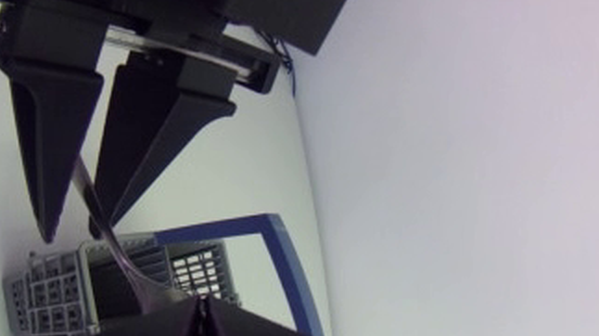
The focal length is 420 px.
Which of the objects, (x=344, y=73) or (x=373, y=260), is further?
(x=344, y=73)

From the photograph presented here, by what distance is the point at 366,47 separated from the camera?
38.61 inches

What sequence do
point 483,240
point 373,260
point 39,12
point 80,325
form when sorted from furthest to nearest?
point 373,260 → point 483,240 → point 80,325 → point 39,12

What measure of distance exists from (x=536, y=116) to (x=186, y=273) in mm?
731

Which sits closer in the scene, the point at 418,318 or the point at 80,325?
the point at 80,325

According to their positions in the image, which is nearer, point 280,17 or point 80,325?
point 280,17

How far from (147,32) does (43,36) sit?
0.035 meters

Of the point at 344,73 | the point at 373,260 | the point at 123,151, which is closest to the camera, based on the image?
the point at 123,151

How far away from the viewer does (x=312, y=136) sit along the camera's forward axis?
97.4cm

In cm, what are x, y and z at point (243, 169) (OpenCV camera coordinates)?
(-8.9, 0.3, 67.2)

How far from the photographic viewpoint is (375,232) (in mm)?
838

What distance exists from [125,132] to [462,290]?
71.4 cm

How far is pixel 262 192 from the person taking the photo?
70.5 centimetres

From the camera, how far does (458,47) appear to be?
2.845 feet

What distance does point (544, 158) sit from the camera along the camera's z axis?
719mm

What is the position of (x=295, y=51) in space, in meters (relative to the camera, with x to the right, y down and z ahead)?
(-0.002, -0.304, 1.075)

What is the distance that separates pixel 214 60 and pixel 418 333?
28.12 inches

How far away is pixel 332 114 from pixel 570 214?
22.25 inches

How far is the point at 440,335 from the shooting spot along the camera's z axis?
0.713 meters

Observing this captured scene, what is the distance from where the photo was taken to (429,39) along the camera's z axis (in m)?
0.908

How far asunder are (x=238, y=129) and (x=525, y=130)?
0.558m

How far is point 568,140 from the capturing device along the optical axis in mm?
702

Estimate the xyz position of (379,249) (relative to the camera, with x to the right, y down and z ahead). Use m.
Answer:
(0.162, 0.159, 0.823)
